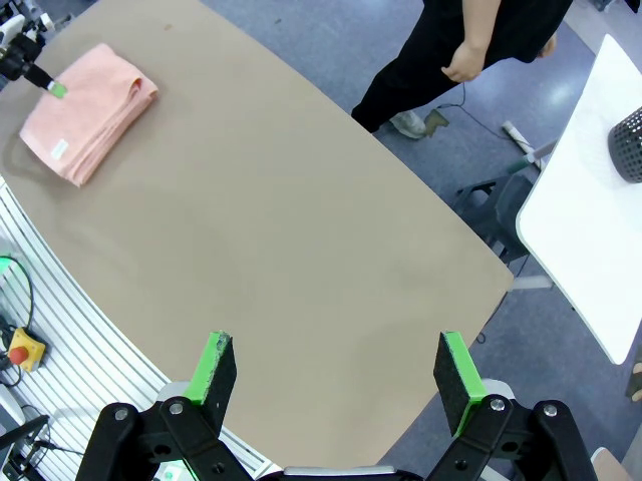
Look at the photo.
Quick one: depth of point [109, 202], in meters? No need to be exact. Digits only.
0.60
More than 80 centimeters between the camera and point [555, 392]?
yes
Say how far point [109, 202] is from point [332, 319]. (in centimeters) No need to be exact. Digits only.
47
